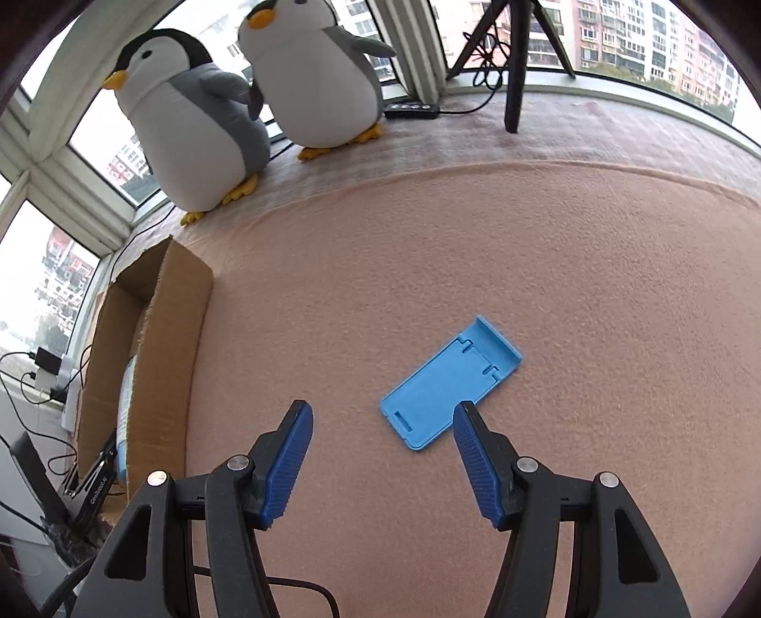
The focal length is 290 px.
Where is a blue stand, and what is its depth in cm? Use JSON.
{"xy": [450, 383], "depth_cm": 15.4}
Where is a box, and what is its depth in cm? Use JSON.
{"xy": [143, 362], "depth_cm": 16.5}
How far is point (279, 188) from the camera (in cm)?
29.3
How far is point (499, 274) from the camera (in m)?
0.174
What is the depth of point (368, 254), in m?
0.211
